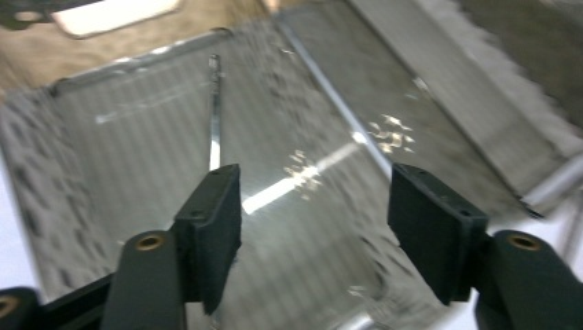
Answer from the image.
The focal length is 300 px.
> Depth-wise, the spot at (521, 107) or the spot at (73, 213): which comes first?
The spot at (73, 213)
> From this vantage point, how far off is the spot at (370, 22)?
29.8 centimeters
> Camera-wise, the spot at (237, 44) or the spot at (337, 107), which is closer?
The spot at (337, 107)
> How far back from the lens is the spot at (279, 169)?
22.4 centimeters
